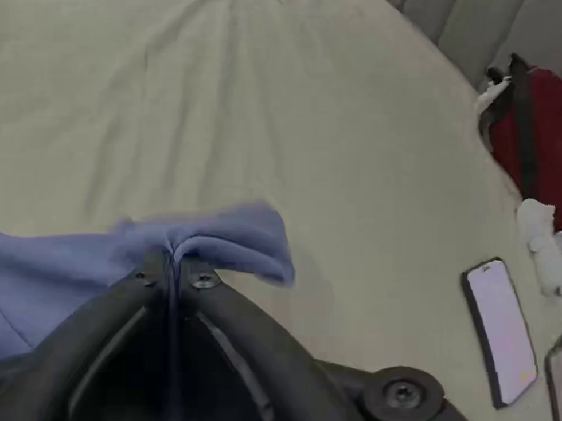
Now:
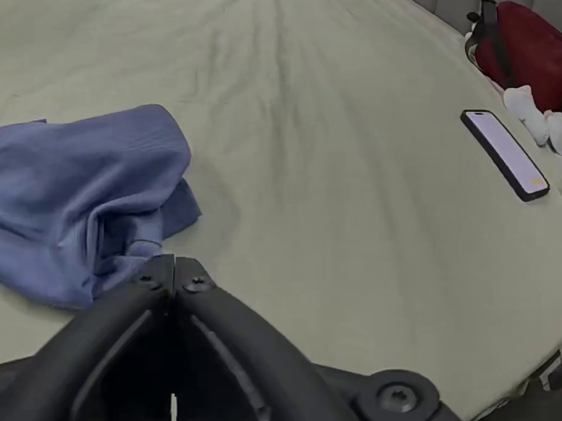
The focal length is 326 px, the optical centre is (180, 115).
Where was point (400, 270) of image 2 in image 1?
out of view
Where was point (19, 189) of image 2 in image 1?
out of view
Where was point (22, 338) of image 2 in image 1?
out of view
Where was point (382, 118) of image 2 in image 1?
[344, 328]
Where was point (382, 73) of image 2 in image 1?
[366, 205]
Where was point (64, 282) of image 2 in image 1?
out of view
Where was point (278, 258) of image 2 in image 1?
out of view
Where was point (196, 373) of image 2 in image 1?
on the gripper
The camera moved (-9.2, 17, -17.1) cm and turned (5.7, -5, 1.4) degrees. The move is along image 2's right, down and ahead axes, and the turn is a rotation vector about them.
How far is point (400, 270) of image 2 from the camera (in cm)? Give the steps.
Match in image 1: out of view, so can't triangulate
Depth ≈ 18.6 cm
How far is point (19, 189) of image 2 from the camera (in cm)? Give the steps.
Match in image 1: out of view, so can't triangulate
Depth ≈ 18.4 cm
